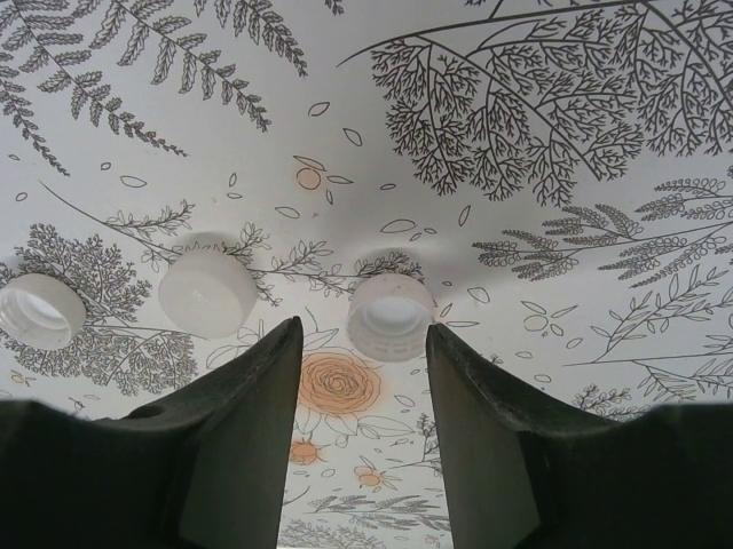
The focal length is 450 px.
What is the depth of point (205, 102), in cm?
12.9
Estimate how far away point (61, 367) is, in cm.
20.5
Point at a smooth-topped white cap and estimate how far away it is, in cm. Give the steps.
Pixel: (207, 292)
Opposite edges: (176, 262), (240, 326)
Span in the image = √((240 - 176)² + (326 - 262)²) = 91 px
True span ≈ 3.2 cm
Distance = focal length · true span / span in the image = 450 · 3.2 / 91 = 15.8 cm
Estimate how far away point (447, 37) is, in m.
0.113
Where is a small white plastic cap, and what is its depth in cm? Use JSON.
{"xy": [41, 311], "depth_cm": 18.2}
